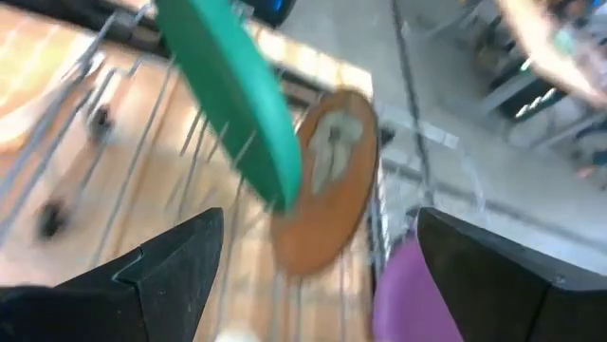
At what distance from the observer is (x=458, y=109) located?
254.3 cm

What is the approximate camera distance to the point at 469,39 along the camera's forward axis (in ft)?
11.115

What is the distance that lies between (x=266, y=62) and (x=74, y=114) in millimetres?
317

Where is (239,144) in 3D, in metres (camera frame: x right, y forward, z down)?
(-0.073, 0.360, -0.028)

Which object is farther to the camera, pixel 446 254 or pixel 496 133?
pixel 496 133

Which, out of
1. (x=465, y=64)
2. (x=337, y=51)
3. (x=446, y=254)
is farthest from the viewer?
(x=465, y=64)

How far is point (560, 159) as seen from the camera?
9.584 ft

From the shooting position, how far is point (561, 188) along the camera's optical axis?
2.655 metres

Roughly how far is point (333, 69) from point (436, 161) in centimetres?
166.1

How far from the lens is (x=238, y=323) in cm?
35.7

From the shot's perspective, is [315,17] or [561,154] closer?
[315,17]

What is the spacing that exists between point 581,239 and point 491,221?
101.1 cm

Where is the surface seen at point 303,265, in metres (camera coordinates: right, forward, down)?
(0.000, 0.306, 0.095)

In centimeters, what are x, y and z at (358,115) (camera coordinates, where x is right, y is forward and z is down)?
(5.7, 31.6, -5.5)

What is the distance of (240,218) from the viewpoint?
420mm

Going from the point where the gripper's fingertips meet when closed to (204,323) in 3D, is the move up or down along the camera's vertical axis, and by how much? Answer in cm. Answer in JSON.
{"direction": "down", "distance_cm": 15.4}

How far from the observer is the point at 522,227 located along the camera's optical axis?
2.141 metres

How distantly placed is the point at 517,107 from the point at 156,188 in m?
3.272

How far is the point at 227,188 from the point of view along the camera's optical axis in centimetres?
43.3

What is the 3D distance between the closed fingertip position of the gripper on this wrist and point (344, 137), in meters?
0.233

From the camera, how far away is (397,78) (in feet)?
7.785

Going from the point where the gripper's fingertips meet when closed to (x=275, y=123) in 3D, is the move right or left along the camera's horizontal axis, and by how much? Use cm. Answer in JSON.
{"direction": "left", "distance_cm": 2.9}

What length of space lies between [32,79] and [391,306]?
0.528 m

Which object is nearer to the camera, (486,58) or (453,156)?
(453,156)

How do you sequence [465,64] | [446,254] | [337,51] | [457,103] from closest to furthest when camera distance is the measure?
[446,254]
[337,51]
[457,103]
[465,64]

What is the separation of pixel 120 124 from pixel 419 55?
279.1 cm

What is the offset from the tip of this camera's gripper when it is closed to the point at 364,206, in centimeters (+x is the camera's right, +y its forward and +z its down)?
(3.9, 14.1, 1.1)
